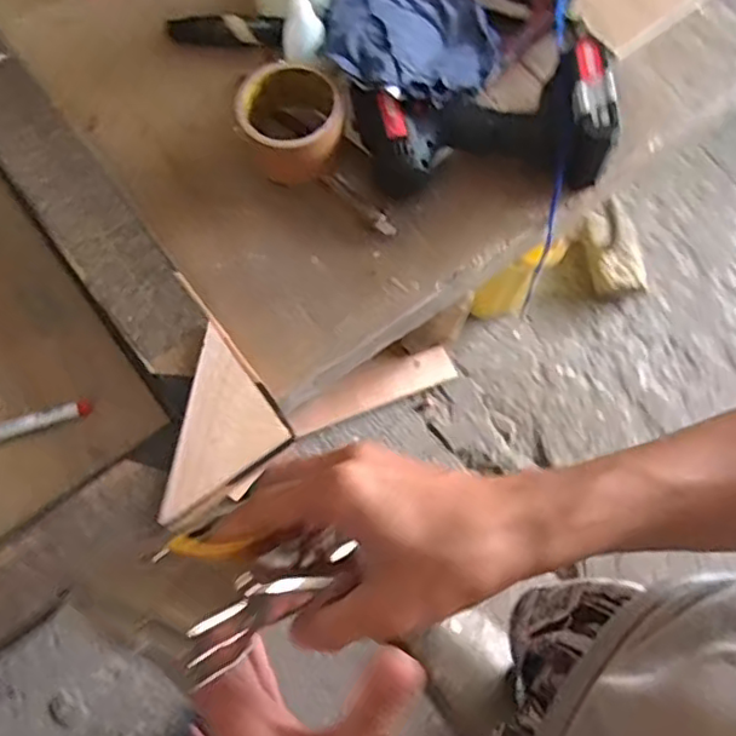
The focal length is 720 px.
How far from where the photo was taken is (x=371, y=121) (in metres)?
0.635

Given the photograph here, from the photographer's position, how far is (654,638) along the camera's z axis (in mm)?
419

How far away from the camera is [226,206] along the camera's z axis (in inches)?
24.80

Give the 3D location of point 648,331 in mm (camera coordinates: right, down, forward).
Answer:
(576, -76, 1477)

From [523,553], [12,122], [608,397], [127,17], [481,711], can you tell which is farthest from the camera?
[608,397]

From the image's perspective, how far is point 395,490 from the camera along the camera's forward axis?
29.3cm

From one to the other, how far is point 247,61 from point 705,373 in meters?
1.141

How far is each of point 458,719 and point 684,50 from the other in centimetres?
102.9

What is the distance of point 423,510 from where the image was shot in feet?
0.948

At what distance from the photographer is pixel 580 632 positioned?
51.3cm

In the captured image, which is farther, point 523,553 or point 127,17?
point 127,17

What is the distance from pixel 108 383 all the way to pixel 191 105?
0.273 meters

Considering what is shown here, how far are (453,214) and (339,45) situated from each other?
17.7 cm

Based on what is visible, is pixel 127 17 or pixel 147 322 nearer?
pixel 147 322

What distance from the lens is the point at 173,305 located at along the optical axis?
558mm

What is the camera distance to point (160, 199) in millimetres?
622

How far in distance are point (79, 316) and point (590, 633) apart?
461mm

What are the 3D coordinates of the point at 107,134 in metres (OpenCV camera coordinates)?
(-0.233, -0.208, 0.641)

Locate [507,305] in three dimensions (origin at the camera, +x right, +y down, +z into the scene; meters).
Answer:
(0.276, -0.123, 1.419)

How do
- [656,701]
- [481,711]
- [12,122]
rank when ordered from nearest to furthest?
[656,701] → [12,122] → [481,711]

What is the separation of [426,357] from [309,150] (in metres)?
0.873

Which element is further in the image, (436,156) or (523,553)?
(436,156)

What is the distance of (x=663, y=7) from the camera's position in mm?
706
